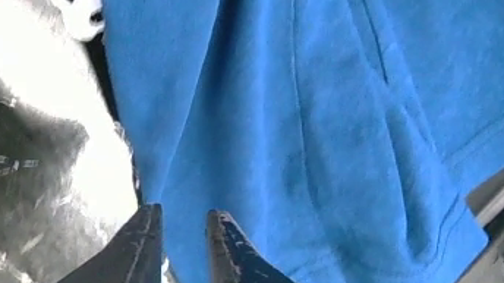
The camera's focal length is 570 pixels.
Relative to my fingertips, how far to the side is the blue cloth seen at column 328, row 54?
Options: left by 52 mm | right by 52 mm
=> right by 52 mm
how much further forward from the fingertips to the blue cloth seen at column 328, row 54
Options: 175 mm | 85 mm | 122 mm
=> 85 mm
